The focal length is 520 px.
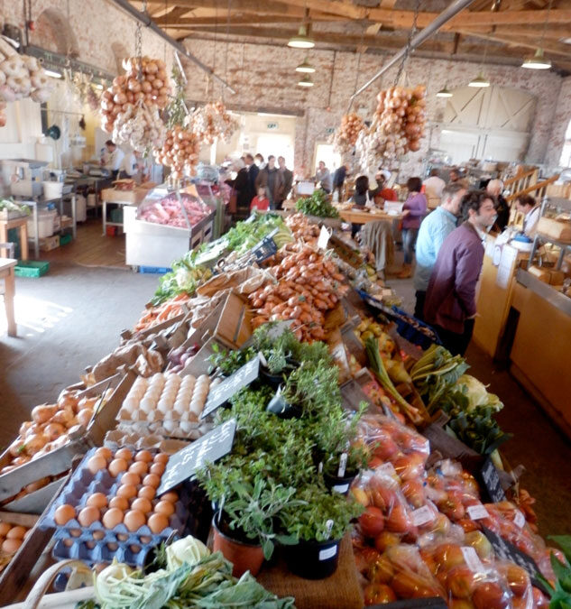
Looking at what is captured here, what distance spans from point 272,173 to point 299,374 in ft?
38.0

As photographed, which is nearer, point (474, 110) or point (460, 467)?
point (460, 467)

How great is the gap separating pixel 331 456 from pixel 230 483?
1.16ft

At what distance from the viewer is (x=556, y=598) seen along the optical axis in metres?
1.29

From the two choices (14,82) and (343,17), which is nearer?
(14,82)

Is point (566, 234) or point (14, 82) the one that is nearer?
point (14, 82)

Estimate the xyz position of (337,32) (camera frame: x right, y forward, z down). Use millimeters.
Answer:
(1573, 15688, -8191)

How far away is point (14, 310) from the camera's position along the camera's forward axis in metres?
6.05

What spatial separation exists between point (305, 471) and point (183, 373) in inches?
50.0

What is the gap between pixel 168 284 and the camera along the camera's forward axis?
4977 mm

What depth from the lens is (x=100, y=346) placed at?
565 cm

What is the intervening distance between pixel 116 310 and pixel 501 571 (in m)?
5.83

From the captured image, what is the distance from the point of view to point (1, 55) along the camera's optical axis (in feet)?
12.4

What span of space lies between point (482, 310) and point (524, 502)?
4.04 m

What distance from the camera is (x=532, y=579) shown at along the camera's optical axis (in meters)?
1.92

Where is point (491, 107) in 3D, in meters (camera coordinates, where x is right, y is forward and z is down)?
(6.63, 16.83, -6.34)

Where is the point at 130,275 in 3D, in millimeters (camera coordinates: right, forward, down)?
(-2516, 8461, -468)

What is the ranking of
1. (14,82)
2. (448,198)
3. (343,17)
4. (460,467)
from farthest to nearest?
(343,17)
(448,198)
(14,82)
(460,467)

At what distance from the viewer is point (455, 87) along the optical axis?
16656mm

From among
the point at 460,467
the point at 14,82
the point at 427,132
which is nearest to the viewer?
the point at 460,467

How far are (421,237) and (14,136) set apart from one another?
877cm

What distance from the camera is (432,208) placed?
12625 mm

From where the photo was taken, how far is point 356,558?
176cm
